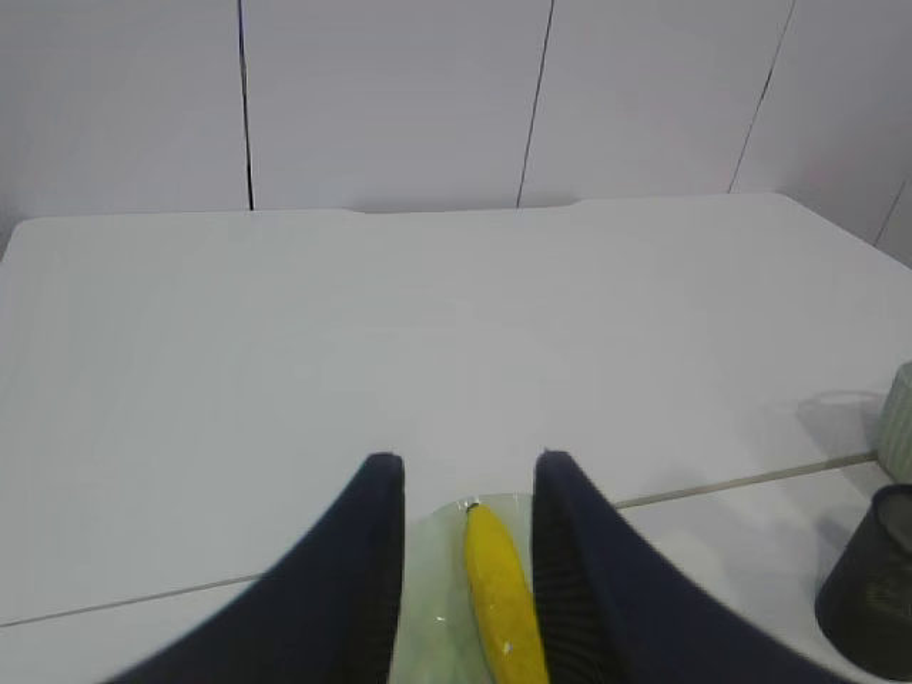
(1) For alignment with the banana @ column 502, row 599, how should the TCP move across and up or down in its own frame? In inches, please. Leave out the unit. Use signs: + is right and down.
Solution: (+0.9, +10.0)
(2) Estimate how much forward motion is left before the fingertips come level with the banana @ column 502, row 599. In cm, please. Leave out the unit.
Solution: 25.2
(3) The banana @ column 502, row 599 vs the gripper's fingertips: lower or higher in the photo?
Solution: lower
